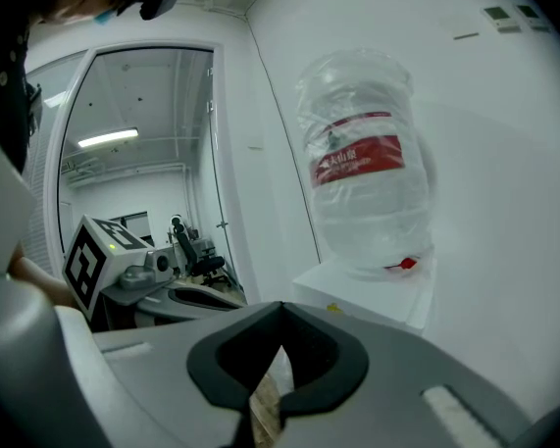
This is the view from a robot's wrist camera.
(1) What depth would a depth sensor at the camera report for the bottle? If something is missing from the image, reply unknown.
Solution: Somewhere near 20.2cm.
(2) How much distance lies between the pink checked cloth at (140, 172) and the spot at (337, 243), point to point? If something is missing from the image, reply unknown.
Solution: unknown
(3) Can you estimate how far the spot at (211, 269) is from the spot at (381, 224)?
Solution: My estimate is 236.7cm.
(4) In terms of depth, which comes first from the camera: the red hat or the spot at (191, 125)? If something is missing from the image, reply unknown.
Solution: unknown
